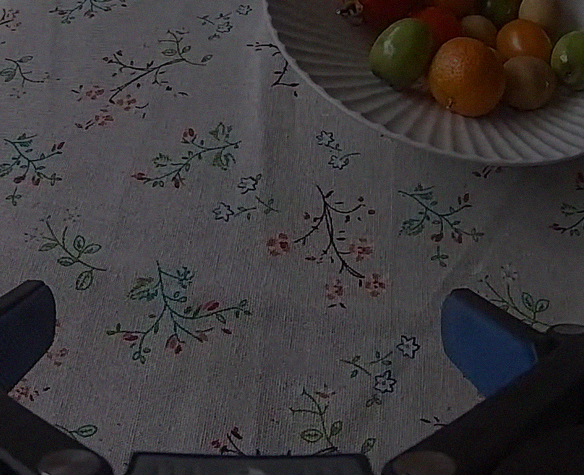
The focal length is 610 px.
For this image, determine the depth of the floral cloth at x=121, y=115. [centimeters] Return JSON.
{"value_cm": 28}

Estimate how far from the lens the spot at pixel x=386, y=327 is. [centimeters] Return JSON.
{"value_cm": 24}

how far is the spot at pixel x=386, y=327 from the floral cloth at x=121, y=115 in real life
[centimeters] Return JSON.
{"value_cm": 16}

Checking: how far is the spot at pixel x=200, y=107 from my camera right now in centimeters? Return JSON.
{"value_cm": 29}

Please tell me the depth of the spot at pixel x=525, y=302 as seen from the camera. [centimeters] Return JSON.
{"value_cm": 24}

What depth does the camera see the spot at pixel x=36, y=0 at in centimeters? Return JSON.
{"value_cm": 33}

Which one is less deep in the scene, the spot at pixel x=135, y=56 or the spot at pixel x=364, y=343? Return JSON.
{"value": "spot at pixel x=364, y=343"}

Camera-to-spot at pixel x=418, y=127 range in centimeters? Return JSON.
{"value_cm": 24}

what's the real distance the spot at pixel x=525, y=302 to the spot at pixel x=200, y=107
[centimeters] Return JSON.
{"value_cm": 18}

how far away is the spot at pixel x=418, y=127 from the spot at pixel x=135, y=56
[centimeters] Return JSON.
{"value_cm": 16}

